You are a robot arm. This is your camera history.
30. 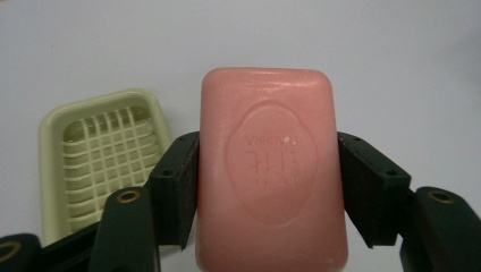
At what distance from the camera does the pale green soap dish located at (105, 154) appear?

18.5cm.

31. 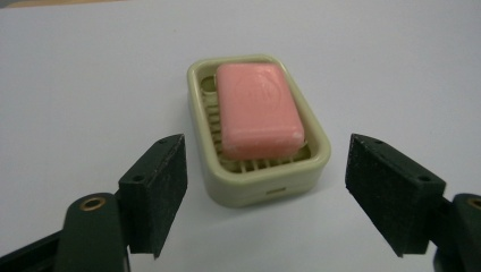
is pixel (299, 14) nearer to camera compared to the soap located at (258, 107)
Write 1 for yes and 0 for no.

0

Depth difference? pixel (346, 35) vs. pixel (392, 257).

16.1cm.

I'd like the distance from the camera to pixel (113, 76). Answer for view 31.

23.6cm.

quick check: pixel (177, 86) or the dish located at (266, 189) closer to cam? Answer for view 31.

The dish located at (266, 189).

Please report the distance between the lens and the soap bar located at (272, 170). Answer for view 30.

8.1cm.

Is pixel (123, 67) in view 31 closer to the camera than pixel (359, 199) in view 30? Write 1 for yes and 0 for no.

0

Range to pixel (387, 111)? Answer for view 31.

23.6cm.

